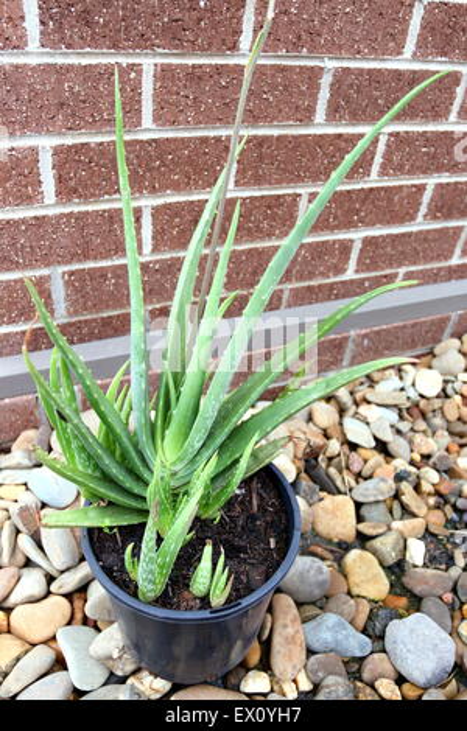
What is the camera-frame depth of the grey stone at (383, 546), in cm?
117.2
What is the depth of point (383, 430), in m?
1.380
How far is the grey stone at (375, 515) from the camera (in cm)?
123.6
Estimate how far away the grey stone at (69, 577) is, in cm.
103.2
